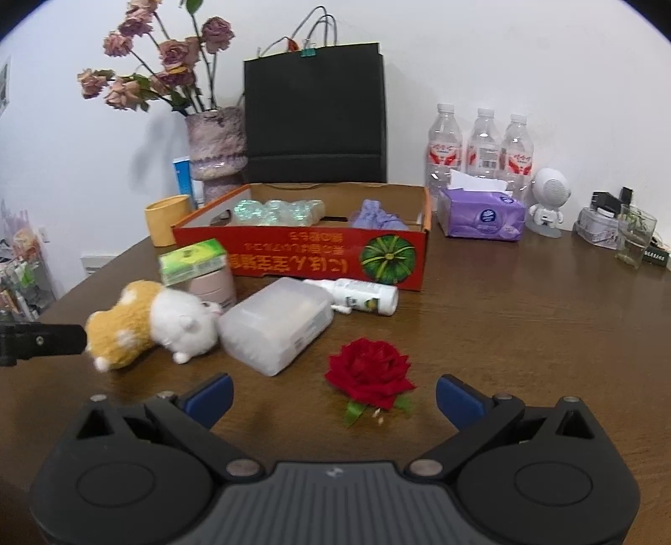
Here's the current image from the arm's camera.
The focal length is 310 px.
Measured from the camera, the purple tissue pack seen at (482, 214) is 44.4cm away.
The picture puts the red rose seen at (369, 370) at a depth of 20.4cm.
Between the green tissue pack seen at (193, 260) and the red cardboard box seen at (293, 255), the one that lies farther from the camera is the red cardboard box.
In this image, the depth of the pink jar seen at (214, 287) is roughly 30.0cm.
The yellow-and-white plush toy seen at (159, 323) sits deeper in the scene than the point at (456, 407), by 13.5cm.
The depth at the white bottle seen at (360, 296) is 29.9cm.
